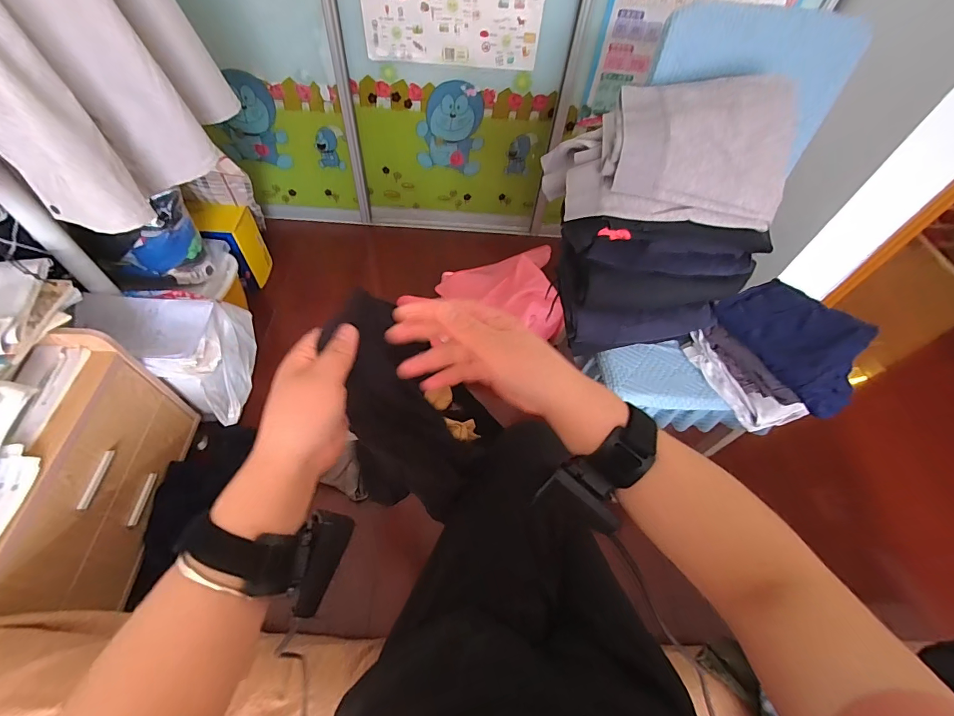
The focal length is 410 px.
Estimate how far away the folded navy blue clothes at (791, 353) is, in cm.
80.4
